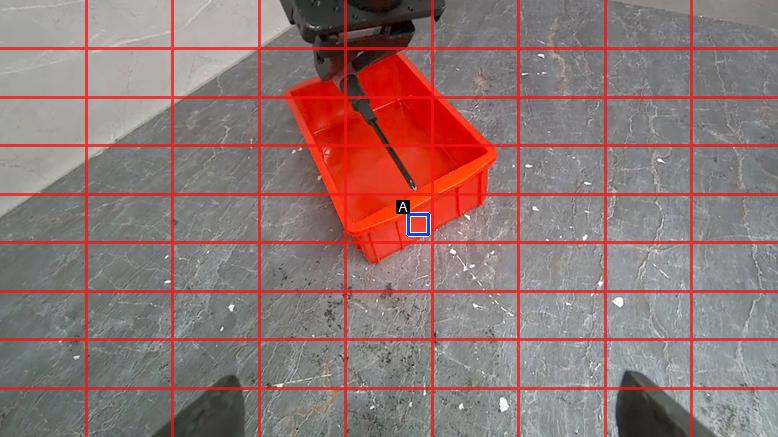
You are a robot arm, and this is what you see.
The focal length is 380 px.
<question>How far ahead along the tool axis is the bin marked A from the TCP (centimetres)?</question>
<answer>21.1 cm</answer>
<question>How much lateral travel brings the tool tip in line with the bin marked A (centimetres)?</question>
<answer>Left: 0.7 cm</answer>
